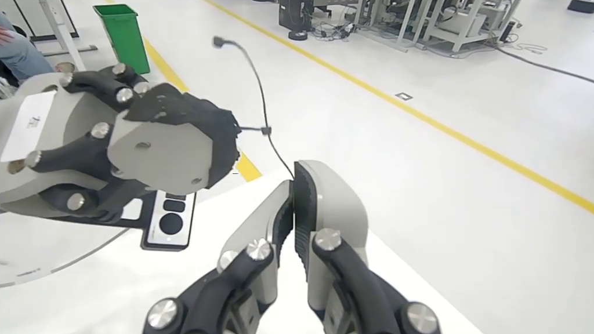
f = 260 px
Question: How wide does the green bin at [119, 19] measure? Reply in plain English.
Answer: Roughly 0.8 feet.

